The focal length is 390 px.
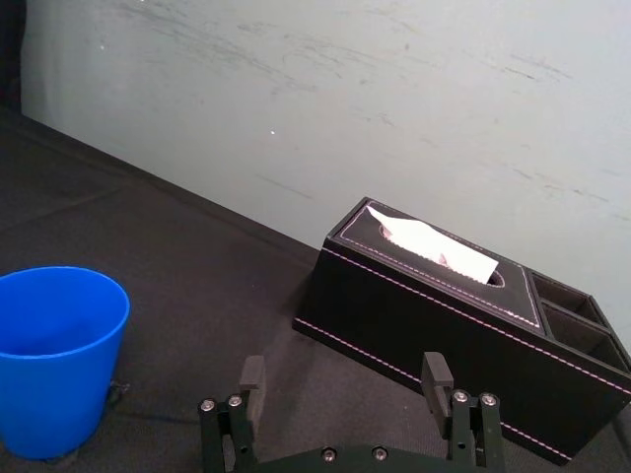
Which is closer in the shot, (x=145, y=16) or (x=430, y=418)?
(x=430, y=418)

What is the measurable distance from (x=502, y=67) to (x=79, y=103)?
2.763 ft

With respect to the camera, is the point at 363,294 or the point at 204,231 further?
the point at 204,231

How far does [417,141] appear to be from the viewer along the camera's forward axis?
642mm

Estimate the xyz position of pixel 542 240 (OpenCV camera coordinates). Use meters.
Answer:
(0.369, -0.003, 0.636)

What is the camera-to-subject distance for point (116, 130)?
0.835m

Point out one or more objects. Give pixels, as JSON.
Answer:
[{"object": "blue cup", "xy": [53, 356]}]

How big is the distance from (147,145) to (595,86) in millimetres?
804

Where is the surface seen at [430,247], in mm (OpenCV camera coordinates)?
(95, 4, 333)

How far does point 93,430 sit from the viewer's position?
0.210m

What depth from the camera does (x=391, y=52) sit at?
60.7 cm

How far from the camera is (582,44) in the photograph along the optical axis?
0.528 m

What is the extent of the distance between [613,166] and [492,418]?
1.944ft

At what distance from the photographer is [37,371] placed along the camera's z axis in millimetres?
156

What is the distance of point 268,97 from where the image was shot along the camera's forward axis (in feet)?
2.288

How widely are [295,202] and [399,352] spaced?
486 millimetres

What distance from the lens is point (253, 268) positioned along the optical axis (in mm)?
401

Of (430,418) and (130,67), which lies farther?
(130,67)
